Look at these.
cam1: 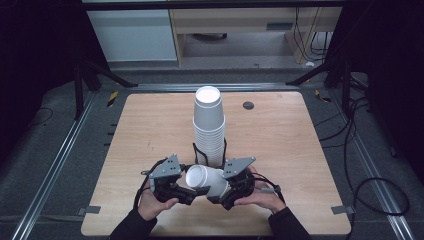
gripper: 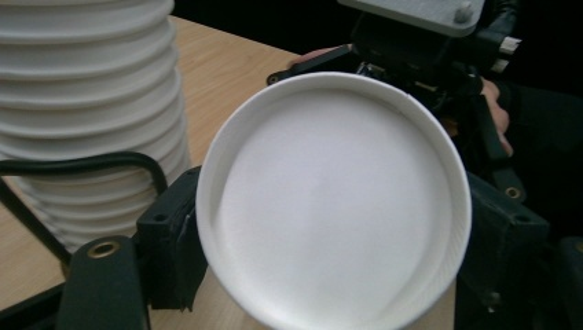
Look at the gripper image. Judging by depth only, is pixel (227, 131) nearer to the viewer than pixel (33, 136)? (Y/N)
Y
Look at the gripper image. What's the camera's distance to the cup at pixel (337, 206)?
7.2 cm
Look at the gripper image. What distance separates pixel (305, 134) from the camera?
7.4 cm
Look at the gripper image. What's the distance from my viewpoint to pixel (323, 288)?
7.0 cm
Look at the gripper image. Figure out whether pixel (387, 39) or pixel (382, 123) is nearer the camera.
pixel (382, 123)
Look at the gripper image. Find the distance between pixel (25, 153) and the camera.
12.2 cm
